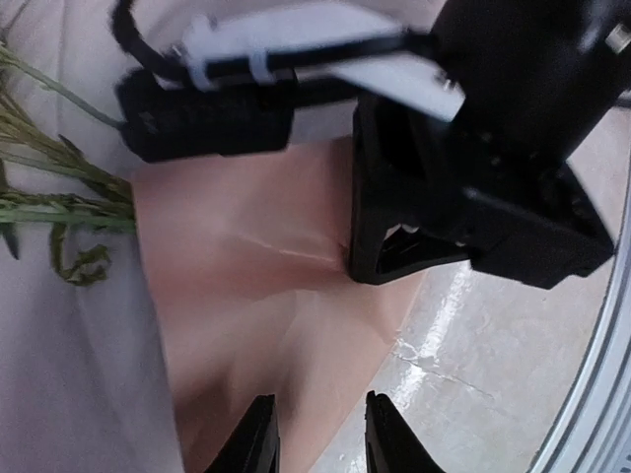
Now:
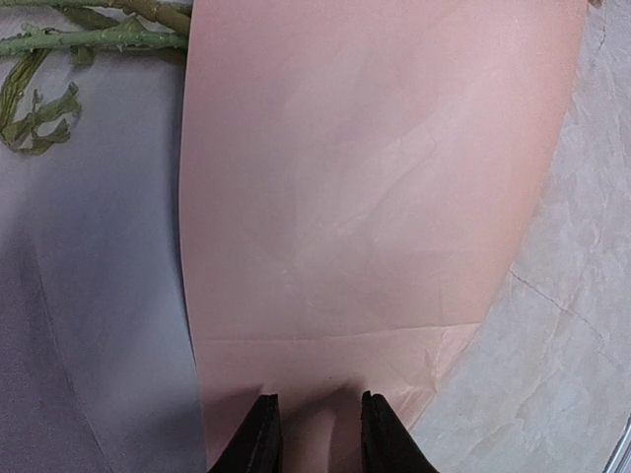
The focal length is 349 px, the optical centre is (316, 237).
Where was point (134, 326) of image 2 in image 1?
[157, 388]
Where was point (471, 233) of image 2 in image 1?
[357, 332]
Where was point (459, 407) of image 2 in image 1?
[356, 441]
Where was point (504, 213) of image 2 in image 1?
[386, 316]
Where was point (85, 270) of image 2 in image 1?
[126, 356]
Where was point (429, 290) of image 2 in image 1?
[325, 370]
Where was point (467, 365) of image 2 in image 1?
[359, 415]
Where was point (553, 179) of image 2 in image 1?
[439, 281]
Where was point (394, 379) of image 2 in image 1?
[306, 421]
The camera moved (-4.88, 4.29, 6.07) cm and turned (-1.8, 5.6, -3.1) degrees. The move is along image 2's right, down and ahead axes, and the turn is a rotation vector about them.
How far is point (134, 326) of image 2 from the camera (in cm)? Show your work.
Match in image 1: (157, 388)
Lens distortion: too large to triangulate
Depth by eye ~ 9.1 cm
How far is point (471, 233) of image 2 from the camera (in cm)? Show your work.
Match in image 1: (357, 332)
Lens distortion: too large to triangulate
Depth by eye ~ 10.5 cm
